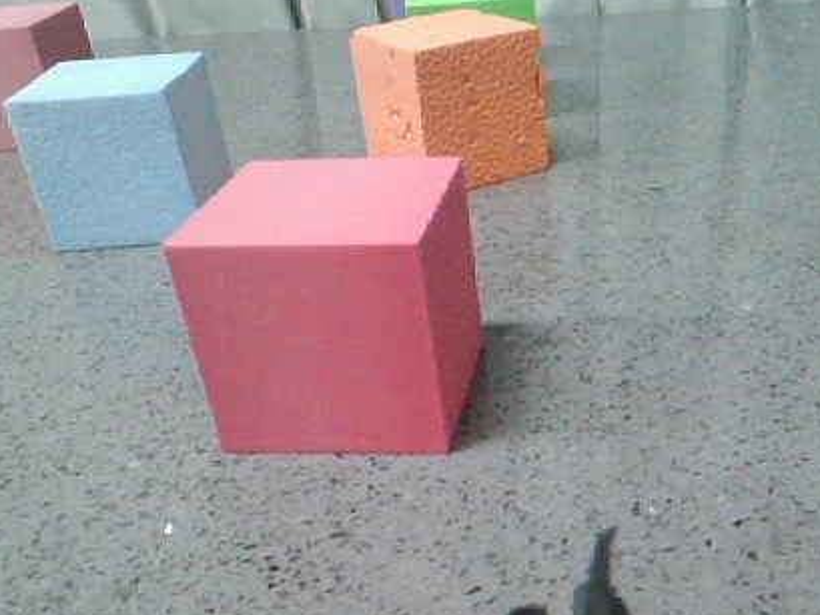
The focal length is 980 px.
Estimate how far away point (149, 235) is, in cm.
39.9
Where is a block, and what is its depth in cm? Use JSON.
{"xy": [323, 271], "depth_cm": 23.3}
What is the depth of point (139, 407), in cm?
28.9
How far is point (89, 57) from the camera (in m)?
0.55
